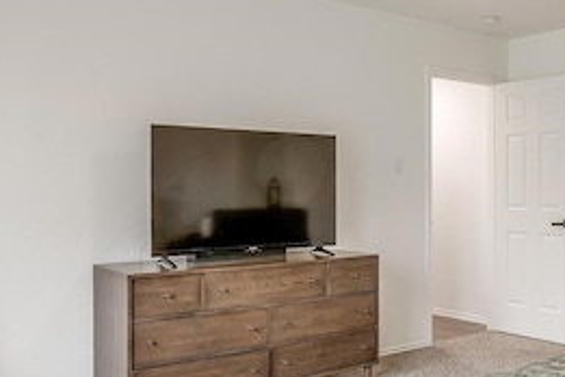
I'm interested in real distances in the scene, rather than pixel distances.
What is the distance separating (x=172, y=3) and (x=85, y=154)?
1.05 metres

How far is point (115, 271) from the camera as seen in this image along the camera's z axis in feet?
12.1

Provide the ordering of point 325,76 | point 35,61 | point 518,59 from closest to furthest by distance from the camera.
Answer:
1. point 35,61
2. point 325,76
3. point 518,59

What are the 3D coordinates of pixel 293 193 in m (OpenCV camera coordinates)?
(0.09, 0.03, 4.33)

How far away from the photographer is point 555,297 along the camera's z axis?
206 inches

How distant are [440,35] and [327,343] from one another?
2698 millimetres

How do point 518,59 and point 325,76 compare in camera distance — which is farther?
point 518,59

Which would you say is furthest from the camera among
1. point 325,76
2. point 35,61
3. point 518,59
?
point 518,59

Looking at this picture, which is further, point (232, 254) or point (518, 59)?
point (518, 59)

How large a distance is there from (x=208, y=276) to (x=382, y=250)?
5.81 ft

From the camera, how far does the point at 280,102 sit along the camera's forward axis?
4.60 metres

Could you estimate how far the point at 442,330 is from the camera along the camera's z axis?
5898 millimetres

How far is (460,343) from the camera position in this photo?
210 inches

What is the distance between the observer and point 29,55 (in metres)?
3.83

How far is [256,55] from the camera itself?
178 inches

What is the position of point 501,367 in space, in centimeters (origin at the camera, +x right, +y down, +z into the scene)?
(155, 127, 458)

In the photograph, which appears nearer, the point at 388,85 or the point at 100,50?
the point at 100,50

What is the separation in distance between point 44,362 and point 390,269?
244 cm

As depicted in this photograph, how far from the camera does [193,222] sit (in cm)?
397

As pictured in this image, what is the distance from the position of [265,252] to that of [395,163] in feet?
4.60

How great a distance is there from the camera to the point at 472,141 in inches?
249

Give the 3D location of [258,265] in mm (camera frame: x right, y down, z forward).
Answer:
(-117, 437, 3888)

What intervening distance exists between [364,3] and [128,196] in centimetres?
215
